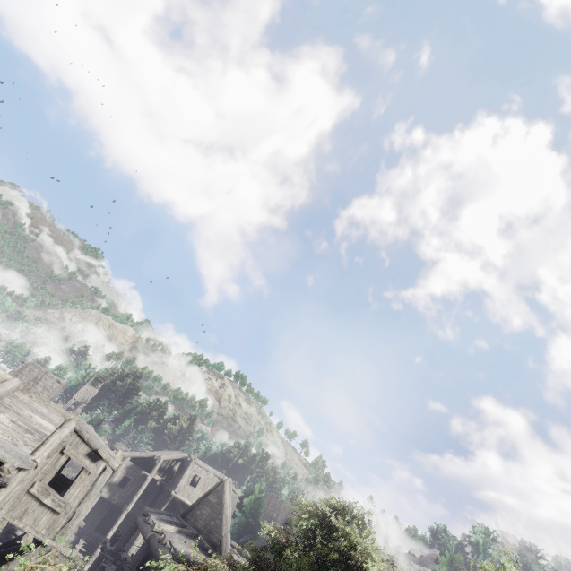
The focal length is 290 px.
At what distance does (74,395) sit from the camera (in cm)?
6678

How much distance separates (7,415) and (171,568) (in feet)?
29.4

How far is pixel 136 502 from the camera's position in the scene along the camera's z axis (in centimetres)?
2761

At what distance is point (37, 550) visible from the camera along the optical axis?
30.7 ft

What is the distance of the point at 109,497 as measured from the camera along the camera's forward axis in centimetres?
2685

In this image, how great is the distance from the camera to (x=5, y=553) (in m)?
10.3

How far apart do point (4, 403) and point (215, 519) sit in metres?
12.9

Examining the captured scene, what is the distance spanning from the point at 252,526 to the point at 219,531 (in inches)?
732

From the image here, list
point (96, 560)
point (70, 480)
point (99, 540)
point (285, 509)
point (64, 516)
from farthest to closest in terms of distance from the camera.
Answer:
1. point (285, 509)
2. point (99, 540)
3. point (96, 560)
4. point (70, 480)
5. point (64, 516)

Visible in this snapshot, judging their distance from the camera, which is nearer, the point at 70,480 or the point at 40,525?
the point at 40,525

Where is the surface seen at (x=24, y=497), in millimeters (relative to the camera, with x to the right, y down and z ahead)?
(-8817, 7163, 9692)

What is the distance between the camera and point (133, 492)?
2782 centimetres

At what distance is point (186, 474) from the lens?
26.6 metres

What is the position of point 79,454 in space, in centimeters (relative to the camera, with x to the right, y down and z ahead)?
(-770, 634, 1071)

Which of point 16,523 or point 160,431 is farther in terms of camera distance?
point 160,431

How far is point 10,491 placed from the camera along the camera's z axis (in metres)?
8.07

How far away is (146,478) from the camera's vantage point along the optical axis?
27004 mm

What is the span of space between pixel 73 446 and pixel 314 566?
9.44 metres

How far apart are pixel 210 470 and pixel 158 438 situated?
48.5 m

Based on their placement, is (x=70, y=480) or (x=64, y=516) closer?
(x=64, y=516)

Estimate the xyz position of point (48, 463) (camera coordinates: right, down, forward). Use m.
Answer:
(-8.50, 6.42, 10.29)

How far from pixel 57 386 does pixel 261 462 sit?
58.8 meters

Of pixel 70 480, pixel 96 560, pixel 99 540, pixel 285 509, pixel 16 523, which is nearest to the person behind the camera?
pixel 16 523
